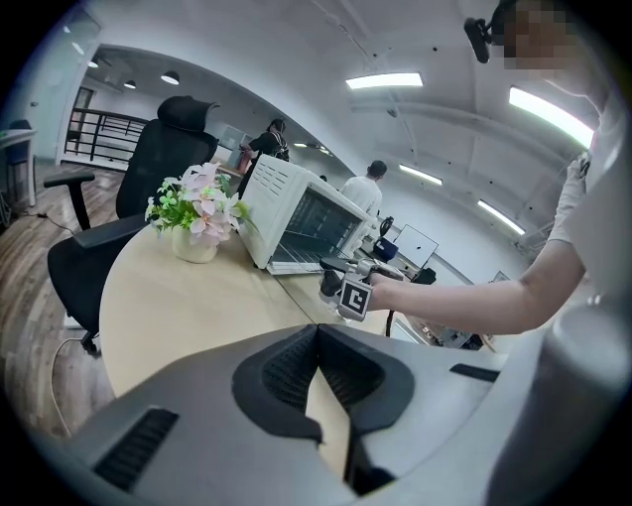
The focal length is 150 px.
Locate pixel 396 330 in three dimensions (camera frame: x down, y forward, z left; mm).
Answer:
(285, 472, -294)

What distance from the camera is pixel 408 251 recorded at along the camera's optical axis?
4.210 m

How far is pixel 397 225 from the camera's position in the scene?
178.54 inches

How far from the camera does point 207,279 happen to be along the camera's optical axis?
0.866 ft

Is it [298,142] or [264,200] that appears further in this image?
[298,142]

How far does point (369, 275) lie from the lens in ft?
0.904

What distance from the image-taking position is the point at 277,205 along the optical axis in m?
0.315

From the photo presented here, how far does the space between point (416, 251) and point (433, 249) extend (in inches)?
19.89

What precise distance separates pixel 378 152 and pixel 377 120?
1.317 metres

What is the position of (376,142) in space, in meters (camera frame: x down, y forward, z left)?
(-3.287, 3.661, -1.797)

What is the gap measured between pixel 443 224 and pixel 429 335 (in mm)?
3204

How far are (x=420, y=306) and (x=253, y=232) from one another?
15.62 inches

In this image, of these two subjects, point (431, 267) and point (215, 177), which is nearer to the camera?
point (215, 177)

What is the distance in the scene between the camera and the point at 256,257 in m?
0.357

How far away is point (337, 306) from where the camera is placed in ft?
0.894

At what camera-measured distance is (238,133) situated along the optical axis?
2.859m

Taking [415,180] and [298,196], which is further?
[415,180]

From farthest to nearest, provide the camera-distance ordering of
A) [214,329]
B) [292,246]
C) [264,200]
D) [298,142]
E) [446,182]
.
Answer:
[298,142] > [446,182] > [292,246] > [264,200] > [214,329]

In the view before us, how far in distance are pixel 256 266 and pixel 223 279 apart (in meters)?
0.106

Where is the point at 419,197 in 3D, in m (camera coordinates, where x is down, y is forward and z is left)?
(-1.779, 4.108, -3.326)

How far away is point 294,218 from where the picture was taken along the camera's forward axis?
65.0cm

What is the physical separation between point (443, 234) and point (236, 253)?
5137 mm

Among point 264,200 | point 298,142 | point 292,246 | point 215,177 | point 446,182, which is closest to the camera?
point 215,177
